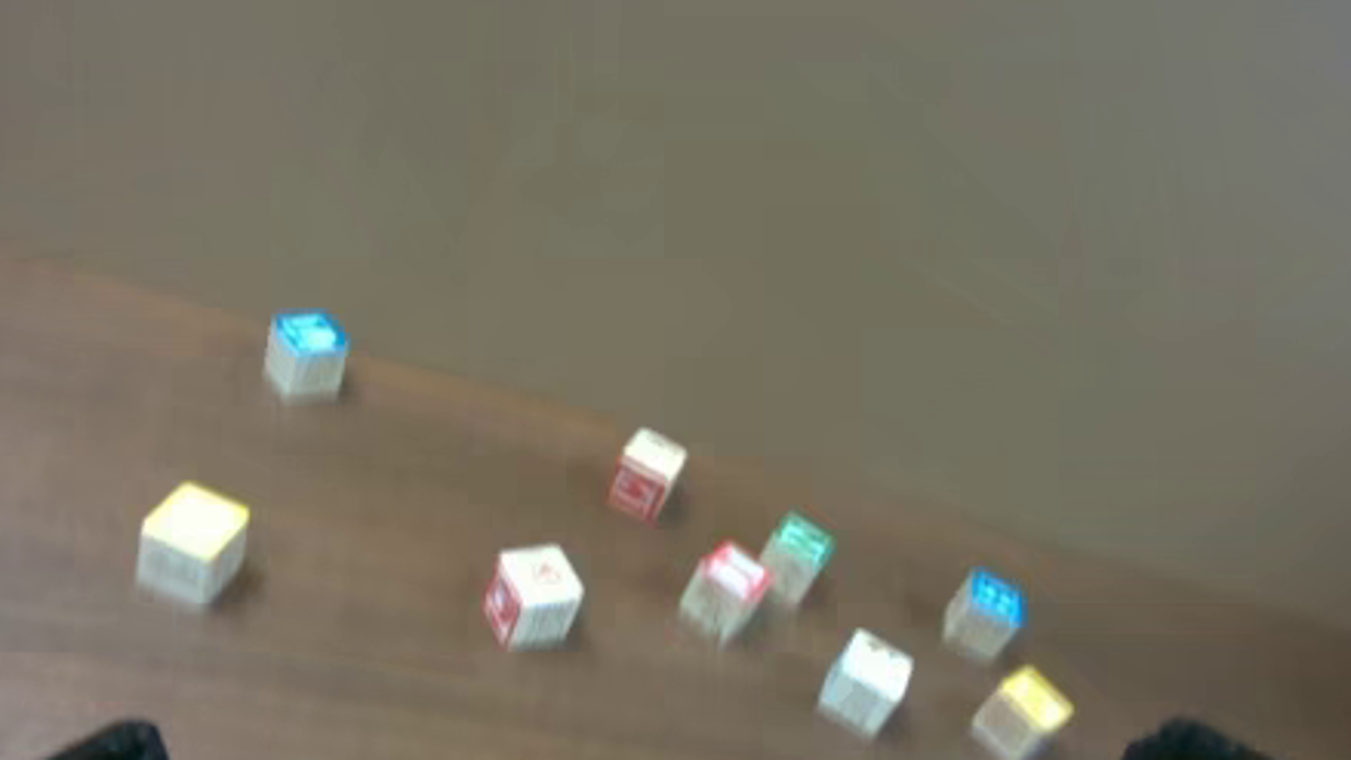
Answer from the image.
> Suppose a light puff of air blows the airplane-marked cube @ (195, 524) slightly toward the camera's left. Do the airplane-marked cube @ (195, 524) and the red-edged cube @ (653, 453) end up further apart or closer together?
further apart
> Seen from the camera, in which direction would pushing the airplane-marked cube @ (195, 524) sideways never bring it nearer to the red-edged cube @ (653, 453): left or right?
left
